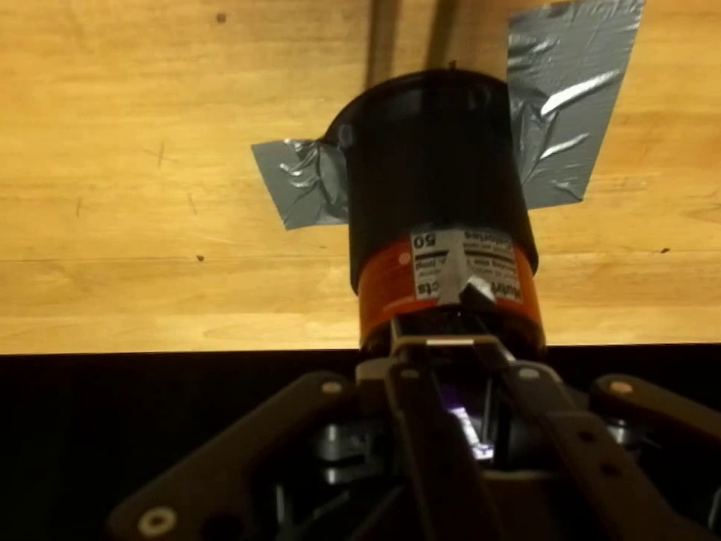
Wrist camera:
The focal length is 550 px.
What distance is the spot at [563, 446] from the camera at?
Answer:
9.6 centimeters
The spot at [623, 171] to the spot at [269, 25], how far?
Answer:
19.6 centimeters
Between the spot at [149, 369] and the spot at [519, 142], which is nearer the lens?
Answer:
the spot at [519, 142]
